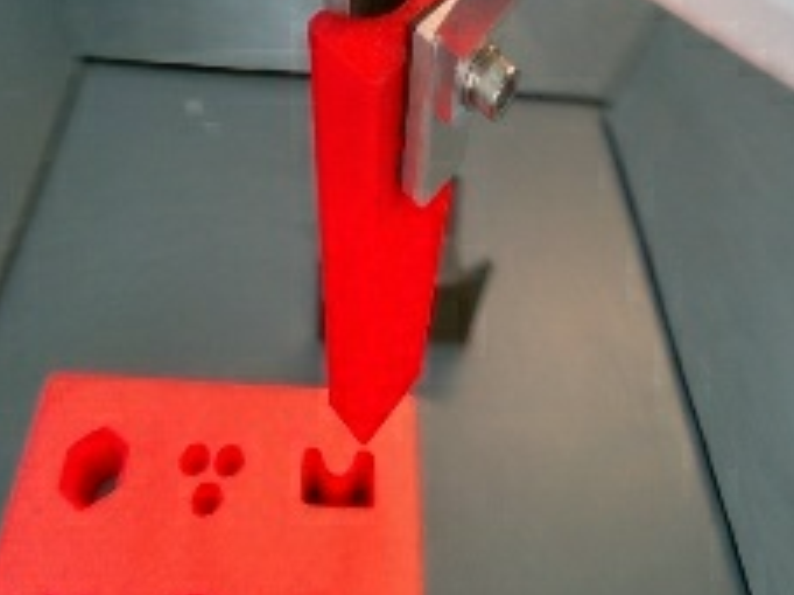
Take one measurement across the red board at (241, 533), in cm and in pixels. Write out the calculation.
Real span ~ 22.6 cm
Edges: (1, 533), (417, 533)
Apparent span = 417 - 1 = 416 px
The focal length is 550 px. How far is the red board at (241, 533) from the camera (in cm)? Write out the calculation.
Depth = focal length * real span / apparent span = 550 * 22.6 / 416 = 29.9 cm
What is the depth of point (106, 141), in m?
0.500
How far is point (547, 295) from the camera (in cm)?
45.6
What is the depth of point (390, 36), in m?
0.125
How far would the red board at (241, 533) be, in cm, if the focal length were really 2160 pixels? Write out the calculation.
Depth = focal length * real span / apparent span = 2160 * 22.6 / 416 = 117.3 cm
